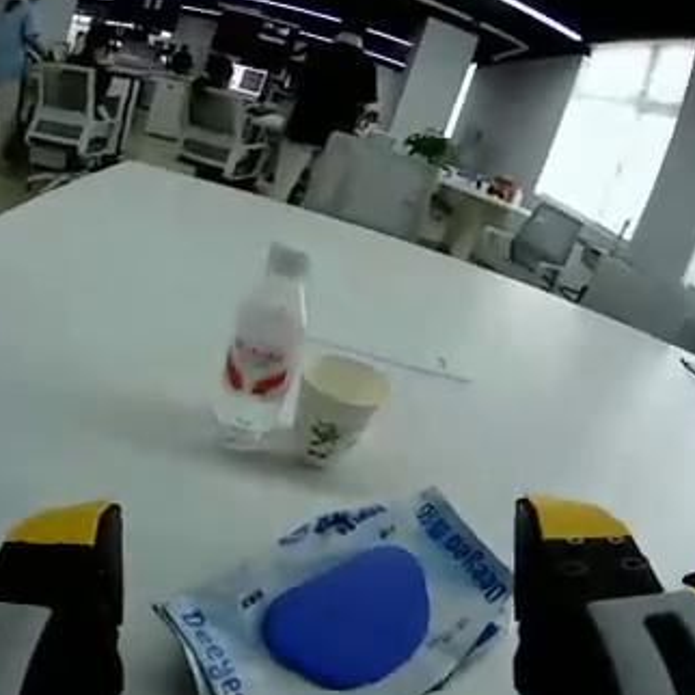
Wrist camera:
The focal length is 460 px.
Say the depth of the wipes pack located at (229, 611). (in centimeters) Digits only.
18.8

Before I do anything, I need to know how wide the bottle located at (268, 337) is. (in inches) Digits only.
1.9

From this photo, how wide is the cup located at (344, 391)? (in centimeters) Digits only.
5.9

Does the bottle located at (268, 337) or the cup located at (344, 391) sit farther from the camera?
cup

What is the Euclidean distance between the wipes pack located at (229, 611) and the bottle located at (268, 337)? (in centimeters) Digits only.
17.9

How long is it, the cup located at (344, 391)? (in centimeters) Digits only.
9.2

